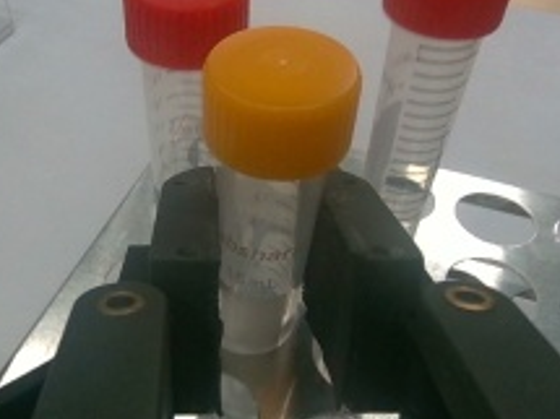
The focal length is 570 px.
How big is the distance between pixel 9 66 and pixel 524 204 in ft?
0.919

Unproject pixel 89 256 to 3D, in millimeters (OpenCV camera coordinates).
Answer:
(-38, 9, 110)

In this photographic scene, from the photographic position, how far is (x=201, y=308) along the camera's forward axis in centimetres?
7.6

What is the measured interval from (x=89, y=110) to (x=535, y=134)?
8.75 inches

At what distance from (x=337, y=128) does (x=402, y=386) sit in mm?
41

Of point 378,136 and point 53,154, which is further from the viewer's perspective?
point 53,154

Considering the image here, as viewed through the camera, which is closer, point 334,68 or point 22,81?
point 334,68

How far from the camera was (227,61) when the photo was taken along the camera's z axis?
65mm

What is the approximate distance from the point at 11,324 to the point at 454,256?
151 mm

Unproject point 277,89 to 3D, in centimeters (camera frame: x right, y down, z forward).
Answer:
(0.0, -1.3, 6.2)

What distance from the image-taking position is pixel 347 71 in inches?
2.57

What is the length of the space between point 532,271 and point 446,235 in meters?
0.019

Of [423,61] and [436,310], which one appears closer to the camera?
[436,310]

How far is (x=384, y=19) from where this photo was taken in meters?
0.366

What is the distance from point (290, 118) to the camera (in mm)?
61

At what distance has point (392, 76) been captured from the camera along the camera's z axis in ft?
0.375

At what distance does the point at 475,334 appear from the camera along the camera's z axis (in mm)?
68

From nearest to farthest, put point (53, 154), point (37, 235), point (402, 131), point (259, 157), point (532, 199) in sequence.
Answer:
1. point (259, 157)
2. point (402, 131)
3. point (532, 199)
4. point (37, 235)
5. point (53, 154)

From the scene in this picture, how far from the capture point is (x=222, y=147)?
65mm

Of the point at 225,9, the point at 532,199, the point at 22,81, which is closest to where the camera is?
the point at 225,9

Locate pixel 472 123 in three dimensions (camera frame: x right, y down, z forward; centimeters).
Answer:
(9.5, -4.3, 29.5)

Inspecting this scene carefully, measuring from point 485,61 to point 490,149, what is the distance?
0.267 ft

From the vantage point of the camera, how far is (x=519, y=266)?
130 millimetres
